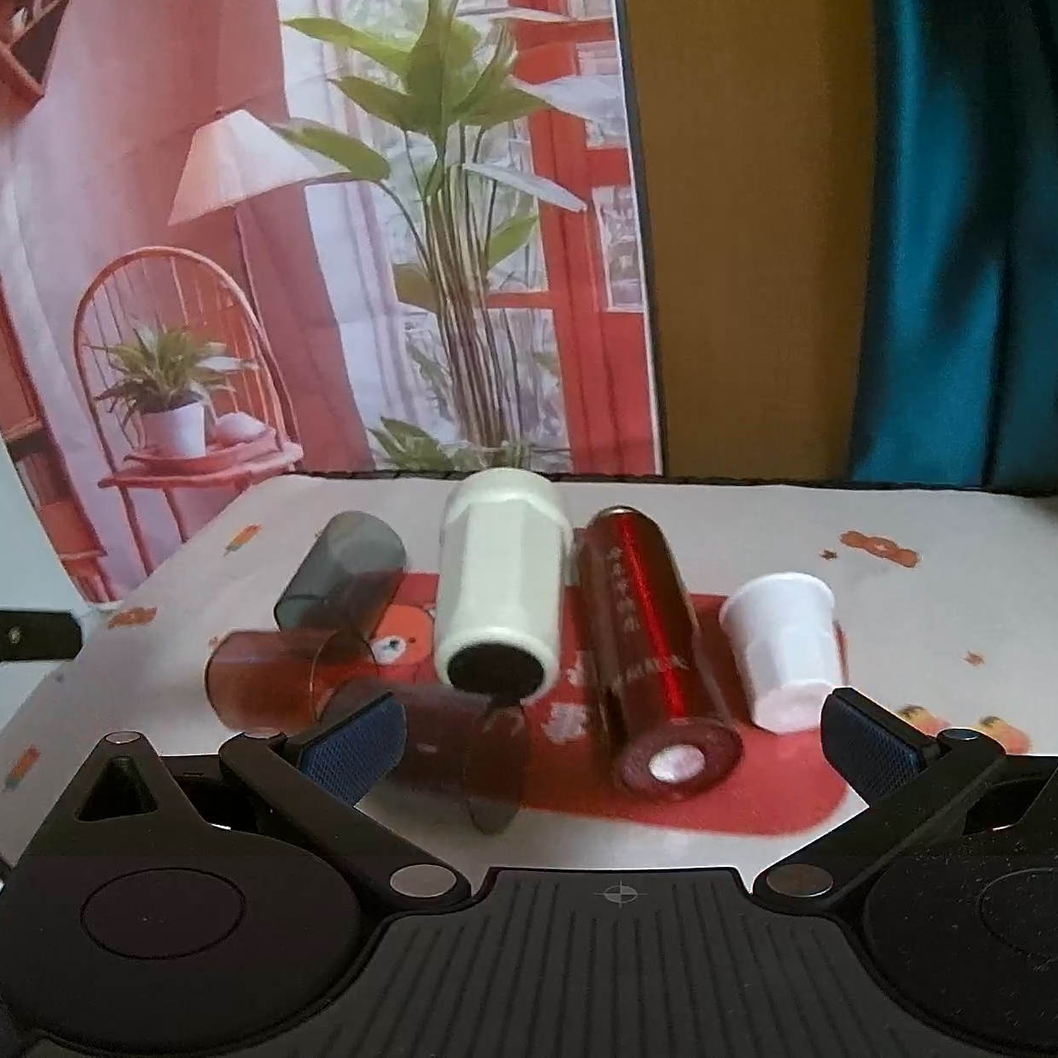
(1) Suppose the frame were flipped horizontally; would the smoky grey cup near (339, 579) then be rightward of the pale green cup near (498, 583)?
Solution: Yes.
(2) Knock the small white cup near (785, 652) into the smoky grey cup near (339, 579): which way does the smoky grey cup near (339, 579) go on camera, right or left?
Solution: Left.
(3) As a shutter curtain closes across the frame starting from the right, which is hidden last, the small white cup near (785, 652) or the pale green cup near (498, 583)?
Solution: The pale green cup.
